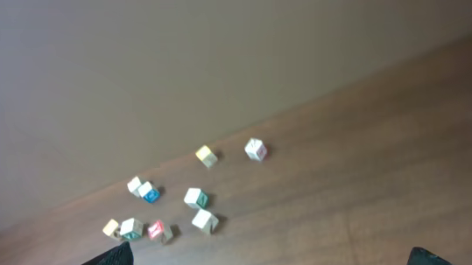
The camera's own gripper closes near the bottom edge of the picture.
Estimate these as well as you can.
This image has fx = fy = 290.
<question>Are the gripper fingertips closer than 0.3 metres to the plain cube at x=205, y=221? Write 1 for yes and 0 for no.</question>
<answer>0</answer>
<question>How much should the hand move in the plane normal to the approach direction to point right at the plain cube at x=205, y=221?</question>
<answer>left 0.116 metres; down 0.243 metres</answer>
